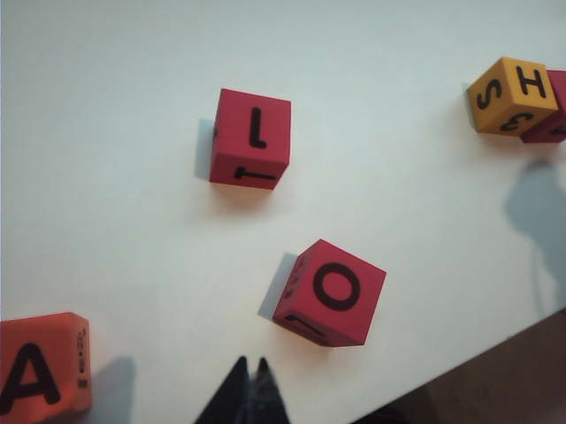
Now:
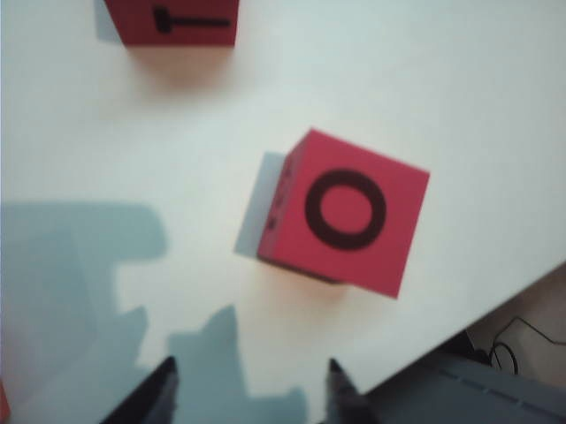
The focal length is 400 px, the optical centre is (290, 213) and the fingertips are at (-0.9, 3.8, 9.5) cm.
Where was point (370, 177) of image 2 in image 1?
[352, 270]
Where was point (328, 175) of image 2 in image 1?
[328, 265]
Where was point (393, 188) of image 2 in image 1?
[365, 278]
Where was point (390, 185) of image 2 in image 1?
[363, 276]
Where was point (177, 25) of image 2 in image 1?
[245, 175]
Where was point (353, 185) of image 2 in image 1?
[342, 273]
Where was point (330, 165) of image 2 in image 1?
[329, 260]
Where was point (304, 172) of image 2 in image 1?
[314, 262]
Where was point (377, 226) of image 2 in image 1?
[354, 298]
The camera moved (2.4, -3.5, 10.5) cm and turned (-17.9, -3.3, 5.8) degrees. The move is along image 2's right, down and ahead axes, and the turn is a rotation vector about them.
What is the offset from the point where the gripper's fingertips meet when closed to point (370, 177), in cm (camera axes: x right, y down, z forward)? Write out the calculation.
Same point in image 1: (352, 270)
Lens distortion: small
With the camera's turn undone = (352, 270) rotated by (17.9, 3.3, -5.8) degrees = (376, 136)
Parallax in y = 136 - 177 = -41 px
Pixels from centre = 136 - 213 = -77 px
Depth = (focal length * move down - pixels from centre * move ahead) / parallax = (400 * (-3.5) - (-77) * 10.5) / (-41) = (-1400 - (-808.5)) / (-41) = -591.5 / (-41) = 14.4 cm
Right of the camera = (x - centre x) * depth / focal length = (370 - 290) * 14.4 / 400 = 2.9 cm
Down from the camera = (y - centre y) * depth / focal length = (177 - 213) * 14.4 / 400 = -1.3 cm
From the fingertips = (right, down, depth) - fingertips = (2.9, -1.3, 14.4) - (-0.9, 3.8, 9.5) = (3.8, -5.1, 4.9) cm
If I closed now, would that point be between the fingertips? no
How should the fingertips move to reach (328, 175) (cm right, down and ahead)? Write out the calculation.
Same point in image 1: (328, 265)
Lens distortion: small
With the camera's turn undone = (328, 265) rotated by (17.9, 3.3, -5.8) degrees = (351, 134)
Parallax in y = 134 - 175 = -41 px
Pixels from centre = 134 - 213 = -79 px
Depth = (focal length * move down - pixels from centre * move ahead) / parallax = (400 * (-3.5) - (-79) * 10.5) / (-41) = (-1400 - (-829.5)) / (-41) = -570.5 / (-41) = 13.9 cm
Right of the camera = (x - centre x) * depth / focal length = (328 - 290) * 13.9 / 400 = 1.3 cm
Down from the camera = (y - centre y) * depth / focal length = (175 - 213) * 13.9 / 400 = -1.3 cm
From the fingertips = (right, down, depth) - fingertips = (1.3, -1.3, 13.9) - (-0.9, 3.8, 9.5) = (2.2, -5.1, 4.4) cm
If I closed now, would that point be between the fingertips? no
